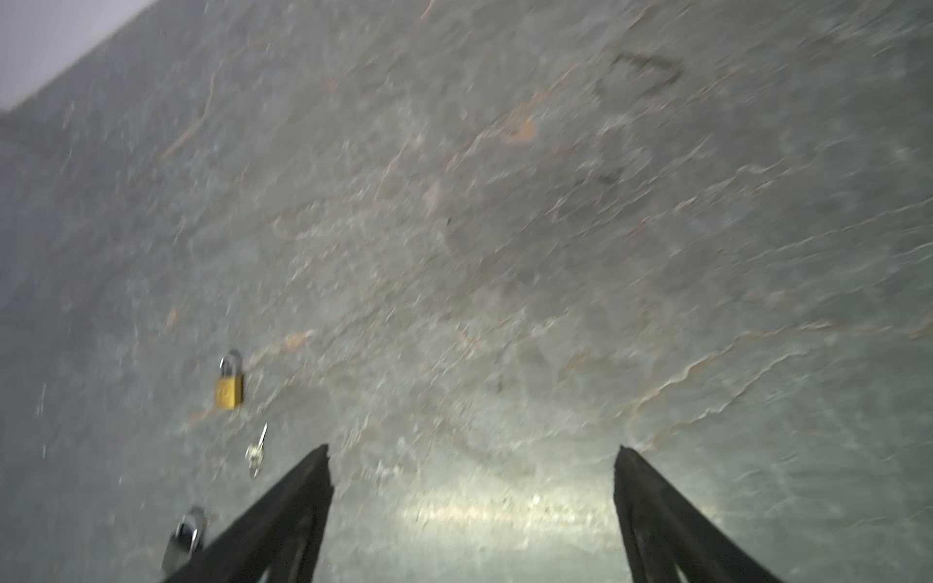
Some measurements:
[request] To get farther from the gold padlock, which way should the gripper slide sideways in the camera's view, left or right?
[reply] right
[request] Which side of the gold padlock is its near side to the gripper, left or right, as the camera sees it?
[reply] right
